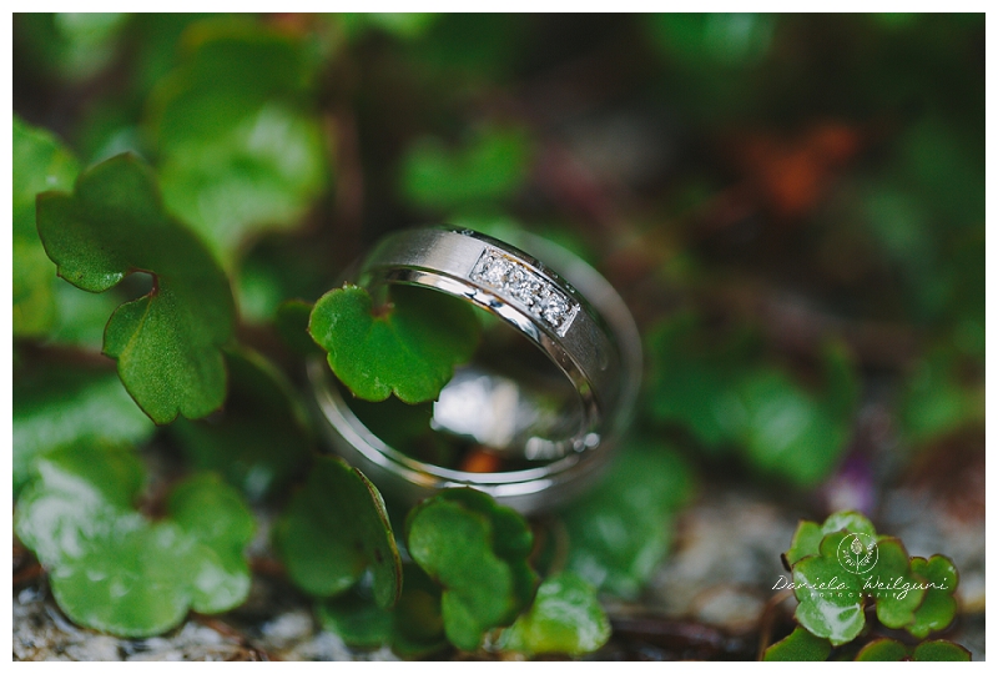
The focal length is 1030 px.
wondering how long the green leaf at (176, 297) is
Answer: 1.7 cm.
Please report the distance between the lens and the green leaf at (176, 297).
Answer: 6.5 cm.
